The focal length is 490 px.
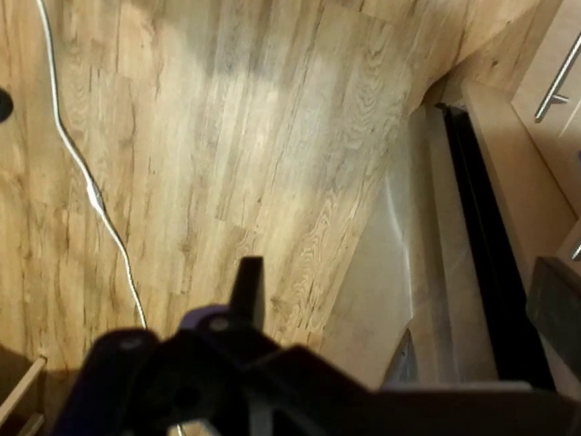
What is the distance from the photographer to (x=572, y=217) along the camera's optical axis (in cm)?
59.2

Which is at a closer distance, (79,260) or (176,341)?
(176,341)

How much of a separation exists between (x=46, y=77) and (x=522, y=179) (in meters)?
1.17

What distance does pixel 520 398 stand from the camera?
0.09m

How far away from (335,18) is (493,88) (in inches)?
14.64

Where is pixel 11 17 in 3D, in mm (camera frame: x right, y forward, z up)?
(-678, 1221, 489)

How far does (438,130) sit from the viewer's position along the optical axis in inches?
36.26

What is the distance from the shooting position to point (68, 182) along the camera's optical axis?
1430 millimetres

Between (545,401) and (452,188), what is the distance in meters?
0.66

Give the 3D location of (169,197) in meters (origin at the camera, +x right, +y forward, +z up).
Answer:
(-0.338, 1.385, 0.057)

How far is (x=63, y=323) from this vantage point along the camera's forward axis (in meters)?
1.74

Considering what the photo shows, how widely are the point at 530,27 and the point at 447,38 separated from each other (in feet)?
0.54

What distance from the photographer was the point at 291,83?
1.16 metres

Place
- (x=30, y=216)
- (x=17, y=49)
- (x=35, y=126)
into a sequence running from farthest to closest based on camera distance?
(x=30, y=216) → (x=35, y=126) → (x=17, y=49)

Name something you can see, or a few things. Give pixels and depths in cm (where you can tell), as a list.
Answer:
- thin white cord (64, 138)
- wooden floor (245, 151): 127.0 cm

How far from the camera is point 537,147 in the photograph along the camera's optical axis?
77.0cm

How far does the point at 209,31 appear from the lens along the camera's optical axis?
1.14 meters

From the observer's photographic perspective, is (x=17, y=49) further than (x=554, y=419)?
Yes
